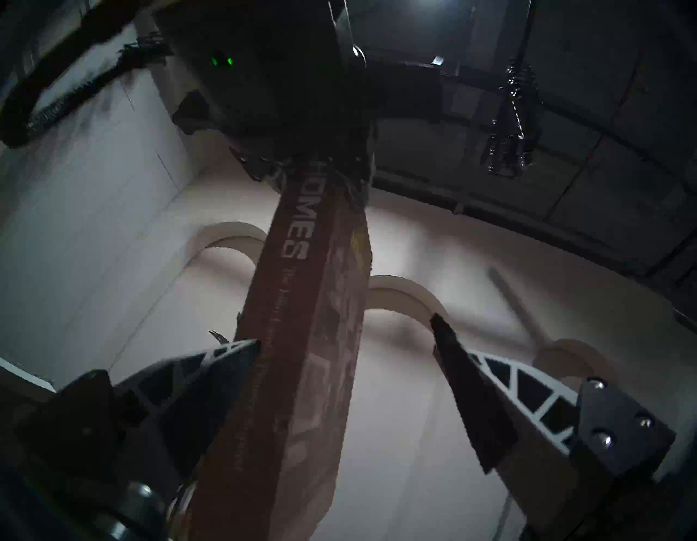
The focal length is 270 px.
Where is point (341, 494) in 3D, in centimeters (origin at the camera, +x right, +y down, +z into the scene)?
(-2.2, 120.2, 129.3)

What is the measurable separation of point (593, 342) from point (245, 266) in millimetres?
2615

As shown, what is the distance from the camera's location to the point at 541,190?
3368mm

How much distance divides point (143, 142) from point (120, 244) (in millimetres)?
803

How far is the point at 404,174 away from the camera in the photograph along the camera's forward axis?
4.123 meters

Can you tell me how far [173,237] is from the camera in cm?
198.7

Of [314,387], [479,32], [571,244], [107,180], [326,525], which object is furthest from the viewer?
[479,32]

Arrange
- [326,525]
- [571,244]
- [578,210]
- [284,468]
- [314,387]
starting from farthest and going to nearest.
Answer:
1. [578,210]
2. [571,244]
3. [326,525]
4. [314,387]
5. [284,468]

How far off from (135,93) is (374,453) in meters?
2.790

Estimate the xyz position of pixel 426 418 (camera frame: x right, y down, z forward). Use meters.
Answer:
(0.485, 0.871, 1.503)

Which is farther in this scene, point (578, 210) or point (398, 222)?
point (578, 210)

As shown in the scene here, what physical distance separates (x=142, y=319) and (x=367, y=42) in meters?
3.555

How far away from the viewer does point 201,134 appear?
218.2 cm

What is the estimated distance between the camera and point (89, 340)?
60.02 inches

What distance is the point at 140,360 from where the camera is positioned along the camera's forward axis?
164.6cm

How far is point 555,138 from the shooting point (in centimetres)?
278.6

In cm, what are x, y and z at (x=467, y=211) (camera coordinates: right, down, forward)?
(104.3, -51.7, 218.5)

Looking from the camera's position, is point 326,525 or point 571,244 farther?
point 571,244

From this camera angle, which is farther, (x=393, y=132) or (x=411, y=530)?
(x=393, y=132)

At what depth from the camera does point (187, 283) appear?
1993 mm

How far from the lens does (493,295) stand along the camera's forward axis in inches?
68.76

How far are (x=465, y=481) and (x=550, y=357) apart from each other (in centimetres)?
108.8

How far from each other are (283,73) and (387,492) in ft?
5.800
